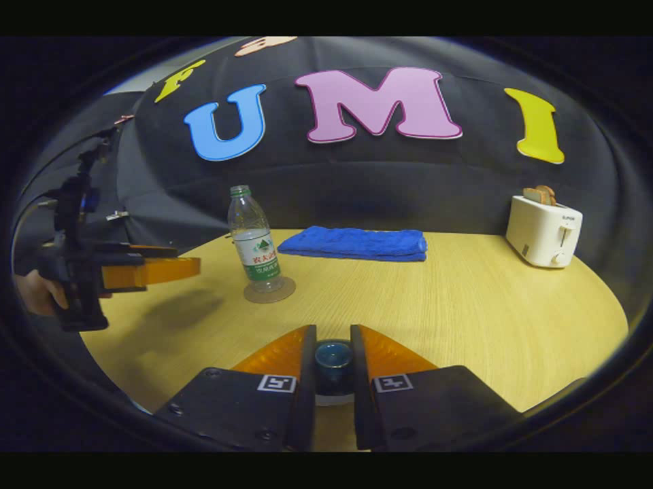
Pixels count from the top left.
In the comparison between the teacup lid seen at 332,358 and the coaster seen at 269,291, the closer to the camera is the teacup lid.
